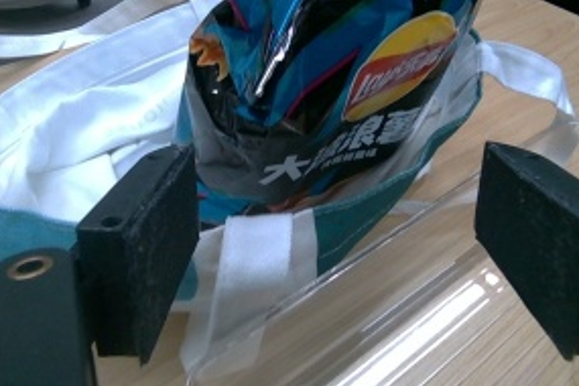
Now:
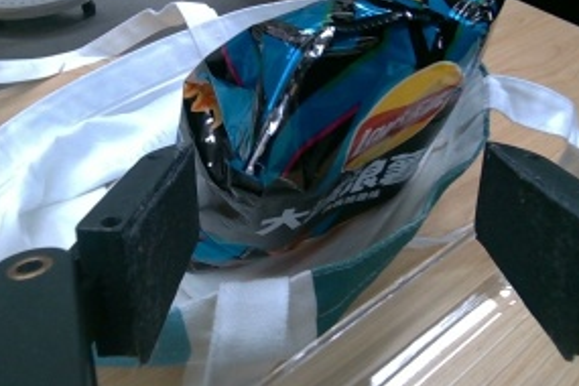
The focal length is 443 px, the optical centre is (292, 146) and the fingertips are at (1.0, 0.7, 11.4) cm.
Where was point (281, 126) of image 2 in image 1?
[286, 65]
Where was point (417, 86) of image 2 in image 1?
[414, 34]
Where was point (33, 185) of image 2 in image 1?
[39, 147]
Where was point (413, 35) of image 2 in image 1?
out of view
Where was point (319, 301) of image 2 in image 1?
[320, 241]
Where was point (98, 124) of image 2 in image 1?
[101, 93]
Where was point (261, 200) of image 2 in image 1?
[265, 141]
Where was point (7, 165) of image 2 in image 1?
[13, 128]
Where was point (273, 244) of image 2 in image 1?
[274, 198]
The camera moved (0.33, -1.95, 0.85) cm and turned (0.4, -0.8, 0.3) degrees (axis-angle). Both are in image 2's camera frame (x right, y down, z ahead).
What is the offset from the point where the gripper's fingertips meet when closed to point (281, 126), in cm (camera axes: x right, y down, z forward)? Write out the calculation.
Same point in image 1: (286, 65)
Lens distortion: small
With the camera's turn undone = (286, 65) rotated by (-0.4, 0.8, -0.3) degrees = (292, 68)
Shift in y = 68 - 126 = -58 px
Pixels from centre = 68 - 146 = -78 px
Depth = (focal length * move down - pixels from centre * move ahead) / shift = (443 * (-1.95) - (-78) * 0.85) / (-58) = (-863.85 - (-66.3)) / (-58) = -797.55 / (-58) = 13.8 cm
Right of the camera = (x - centre x) * depth / focal length = (281 - 292) * 13.8 / 443 = -0.3 cm
Down from the camera = (y - centre y) * depth / focal length = (126 - 146) * 13.8 / 443 = -0.6 cm
Offset = (right, down, depth) - fingertips = (-0.3, -0.6, 13.8) - (1.0, 0.7, 11.4) = (-1.3, -1.3, 2.4) cm
If I closed now, would that point be between the fingertips? no
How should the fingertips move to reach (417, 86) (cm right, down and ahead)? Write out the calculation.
Same point in image 1: (414, 34)
Lens distortion: small
With the camera's turn undone = (414, 34) rotated by (-0.4, 0.8, -0.3) degrees = (420, 36)
Shift in y = 36 - 86 = -50 px
Pixels from centre = 36 - 146 = -110 px
Depth = (focal length * move down - pixels from centre * move ahead) / shift = (443 * (-1.95) - (-110) * 0.85) / (-50) = (-863.85 - (-93.5)) / (-50) = -770.35 / (-50) = 15.4 cm
Right of the camera = (x - centre x) * depth / focal length = (417 - 292) * 15.4 / 443 = 4.3 cm
Down from the camera = (y - centre y) * depth / focal length = (86 - 146) * 15.4 / 443 = -2.1 cm
Offset = (right, down, depth) - fingertips = (4.3, -2.1, 15.4) - (1.0, 0.7, 11.4) = (3.3, -2.8, 4.0) cm
If I closed now, would that point be between the fingertips? no
